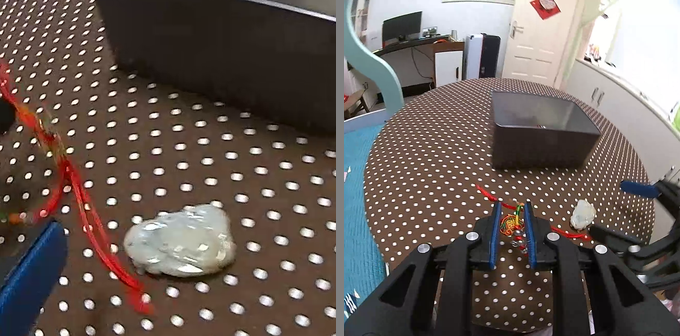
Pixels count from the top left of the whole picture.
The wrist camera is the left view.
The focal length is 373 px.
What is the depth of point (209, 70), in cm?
18.7
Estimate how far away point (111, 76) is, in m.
0.223
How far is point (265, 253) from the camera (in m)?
0.144
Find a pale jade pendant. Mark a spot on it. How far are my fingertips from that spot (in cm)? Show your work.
Where the fingertips would meet: pixel (214, 221), depth ≈ 12.9 cm
Pale jade pendant: pixel (181, 250), depth ≈ 13.9 cm
Ahead = object depth - fingertip depth = 13.9 - 12.9 = 1.0 cm
Right of the fingertips ≈ -1.3 cm
Down from the fingertips ≈ 1.5 cm
Straight-line distance = √(ahead² + right² + down²) = √(1.0² + (-1.3)² + 1.5²) = 2.2 cm
